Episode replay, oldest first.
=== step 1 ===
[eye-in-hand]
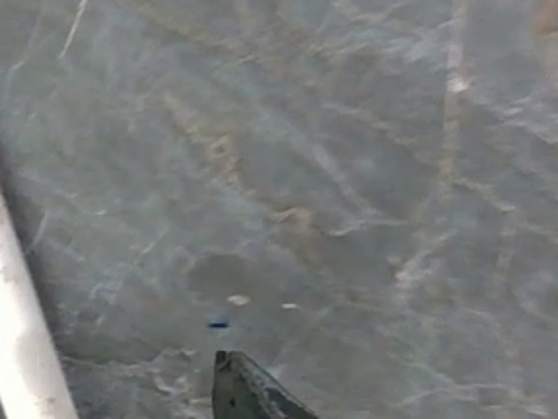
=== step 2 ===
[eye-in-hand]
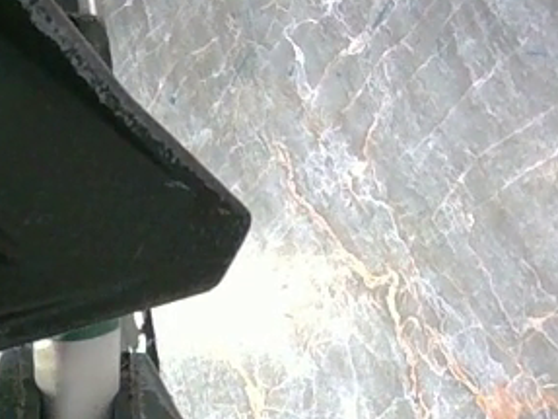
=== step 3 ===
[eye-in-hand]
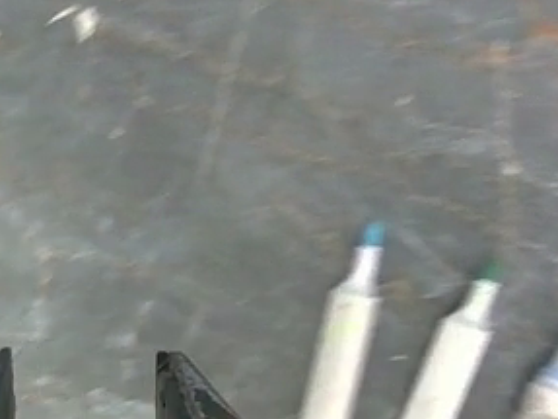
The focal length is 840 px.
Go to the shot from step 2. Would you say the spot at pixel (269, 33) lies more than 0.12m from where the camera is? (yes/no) yes
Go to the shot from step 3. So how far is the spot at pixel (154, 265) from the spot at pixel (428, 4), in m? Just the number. 0.106
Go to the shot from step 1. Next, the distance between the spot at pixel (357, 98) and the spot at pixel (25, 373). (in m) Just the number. 0.096
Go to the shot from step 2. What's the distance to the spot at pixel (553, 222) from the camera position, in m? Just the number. 0.215
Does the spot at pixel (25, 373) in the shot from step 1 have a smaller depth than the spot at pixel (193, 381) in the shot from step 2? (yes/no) yes
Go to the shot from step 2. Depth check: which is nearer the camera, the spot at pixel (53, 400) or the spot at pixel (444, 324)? spot at pixel (53, 400)
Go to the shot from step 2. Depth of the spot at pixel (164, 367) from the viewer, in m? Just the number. 0.313
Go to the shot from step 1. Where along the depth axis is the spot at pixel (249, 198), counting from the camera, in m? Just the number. 0.195
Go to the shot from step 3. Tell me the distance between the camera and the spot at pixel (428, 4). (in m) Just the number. 0.254
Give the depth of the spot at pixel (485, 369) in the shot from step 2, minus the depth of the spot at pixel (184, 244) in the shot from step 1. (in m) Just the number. 0.032
